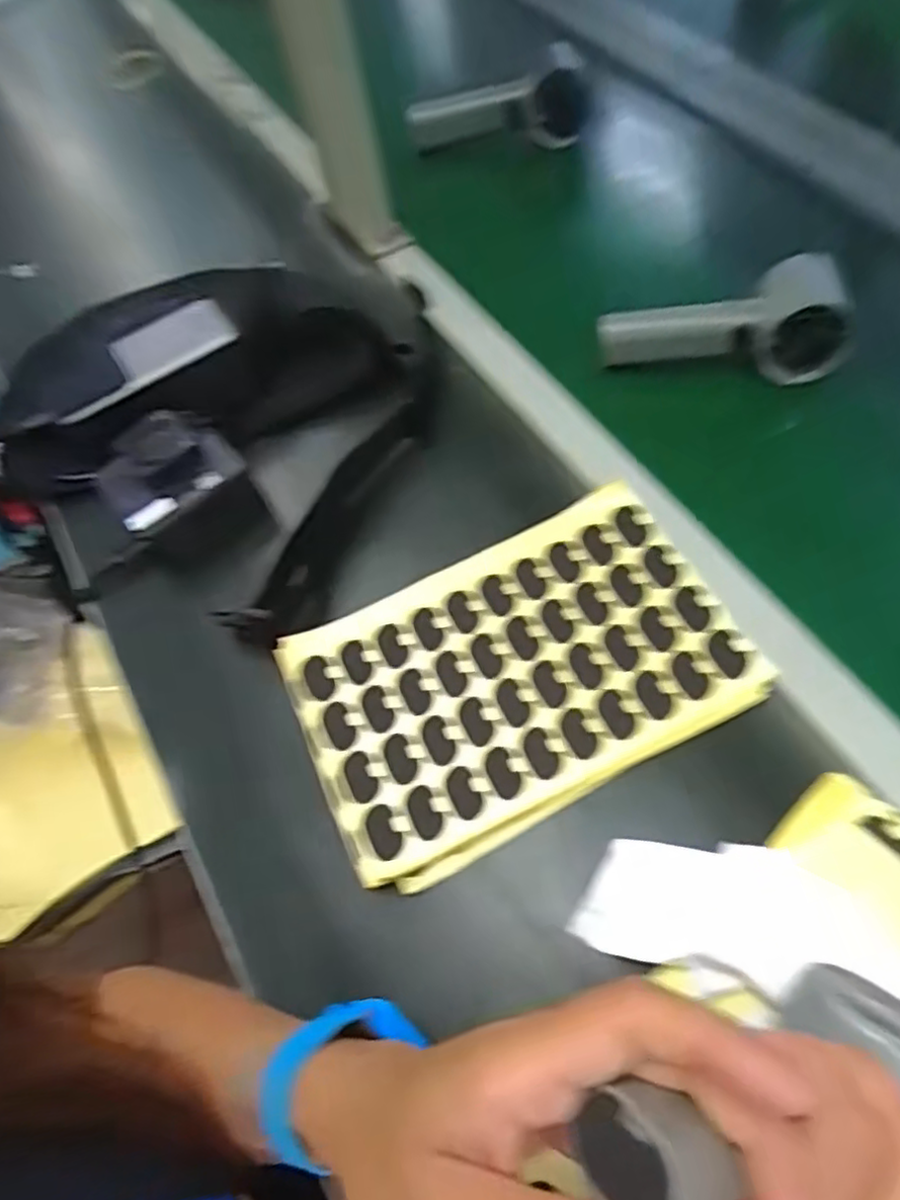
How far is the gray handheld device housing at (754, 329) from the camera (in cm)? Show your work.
Endpoints: (603, 364), (847, 287)
Real span ~ 16.7 cm
Span in the image = sqrt((847 - 603)**2 + (364 - 287)**2) = 256 px
Focal length ~ 680 px
Depth = focal length * real span / span in the image = 680 * 16.7 / 256 = 44.4 cm
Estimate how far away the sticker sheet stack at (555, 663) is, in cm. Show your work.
Endpoints: (324, 799), (726, 609)
Real span ~ 24.2 cm
Span in the image = sqrt((726 - 324)**2 + (799 - 609)**2) = 445 px
Depth = focal length * real span / span in the image = 680 * 24.2 / 445 = 37.0 cm
